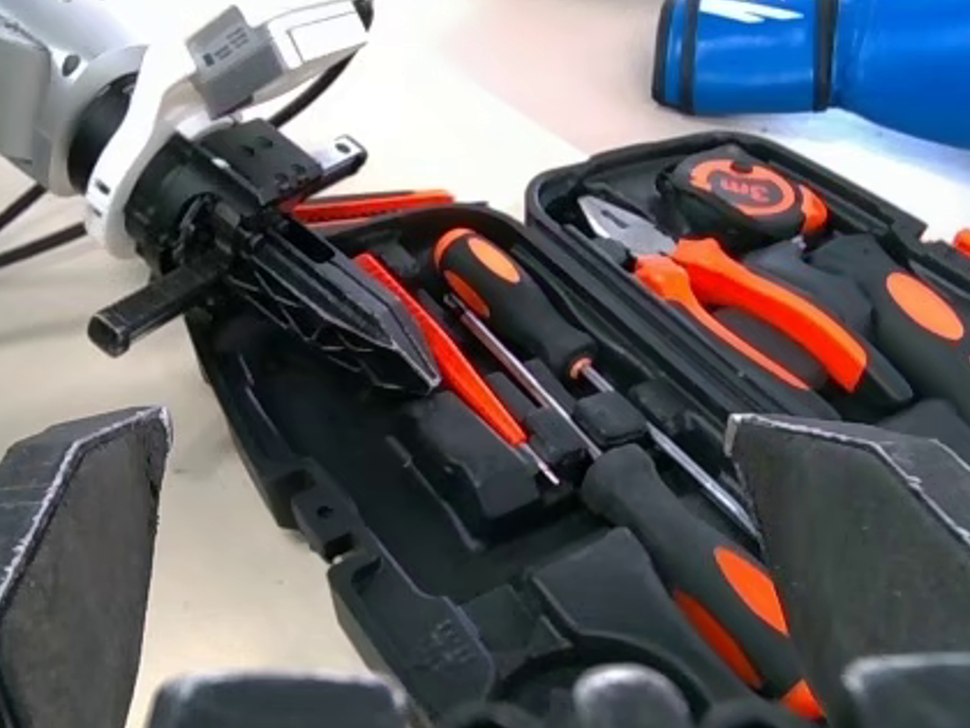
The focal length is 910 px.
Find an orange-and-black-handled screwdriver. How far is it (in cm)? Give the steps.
Location: (721, 588)
Endpoints: (681, 612), (749, 552)
Span in pixels = √((749 − 681)² + (612 − 552)²) = 91 px
True span ≈ 2.5 cm
Distance from the camera = focal length × true span ÷ span in pixels = 910 × 2.5 ÷ 91 = 25.0 cm
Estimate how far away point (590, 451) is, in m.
0.266
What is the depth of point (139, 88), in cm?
26.2
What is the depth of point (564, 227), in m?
0.345
